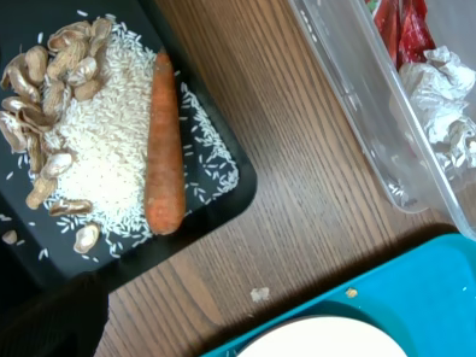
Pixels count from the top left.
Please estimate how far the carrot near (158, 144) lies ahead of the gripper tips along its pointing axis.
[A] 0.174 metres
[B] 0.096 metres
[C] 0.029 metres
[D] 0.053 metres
A

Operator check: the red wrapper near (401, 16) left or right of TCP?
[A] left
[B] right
B

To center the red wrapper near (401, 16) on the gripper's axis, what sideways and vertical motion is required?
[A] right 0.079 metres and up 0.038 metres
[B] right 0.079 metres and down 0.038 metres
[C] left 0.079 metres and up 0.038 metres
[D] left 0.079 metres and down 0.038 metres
A

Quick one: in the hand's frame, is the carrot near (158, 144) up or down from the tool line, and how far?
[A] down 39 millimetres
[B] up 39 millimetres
A

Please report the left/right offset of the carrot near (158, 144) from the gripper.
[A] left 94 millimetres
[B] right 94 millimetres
A

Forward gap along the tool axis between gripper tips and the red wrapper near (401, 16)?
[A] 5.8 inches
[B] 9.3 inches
B

